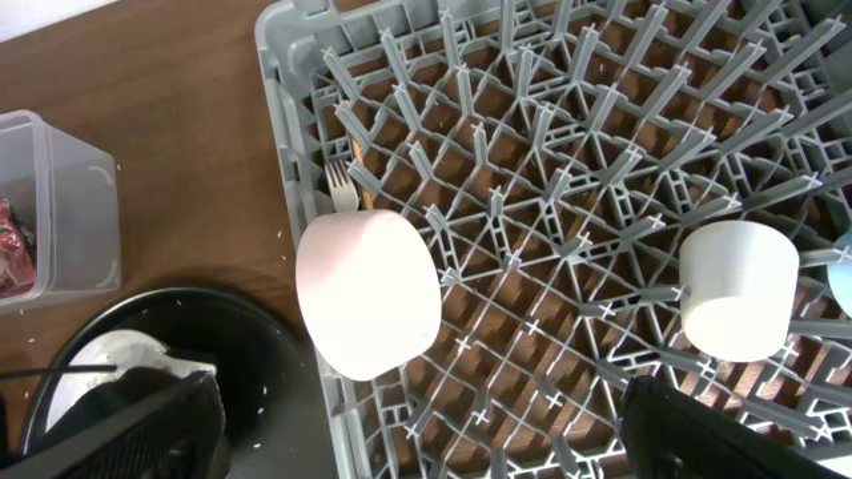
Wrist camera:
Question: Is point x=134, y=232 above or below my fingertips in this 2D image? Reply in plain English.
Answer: Point x=134, y=232 appears above the fingertips in the 2D image.

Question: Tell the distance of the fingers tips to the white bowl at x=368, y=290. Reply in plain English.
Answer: About 16.0 cm straight-line.

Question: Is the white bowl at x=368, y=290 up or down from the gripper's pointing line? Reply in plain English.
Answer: Move the gripper down.

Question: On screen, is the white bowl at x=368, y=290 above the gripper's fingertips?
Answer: Yes.

